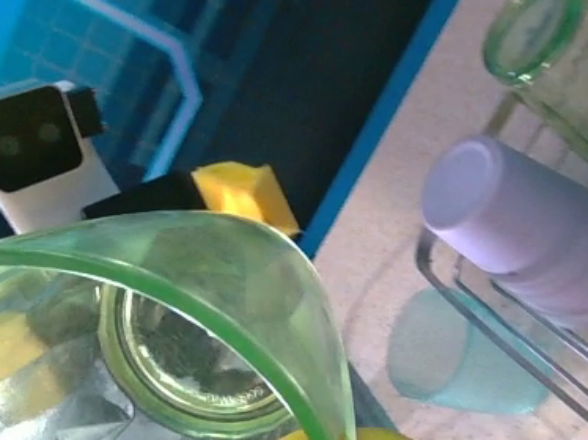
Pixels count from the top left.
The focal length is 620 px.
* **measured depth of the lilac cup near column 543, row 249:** 0.327 meters
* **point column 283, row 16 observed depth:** 0.742 meters
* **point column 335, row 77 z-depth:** 0.788 meters
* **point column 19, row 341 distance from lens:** 0.123 meters
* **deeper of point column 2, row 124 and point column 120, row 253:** point column 2, row 124
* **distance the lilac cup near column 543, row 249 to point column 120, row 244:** 0.290 meters
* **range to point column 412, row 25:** 0.793 meters
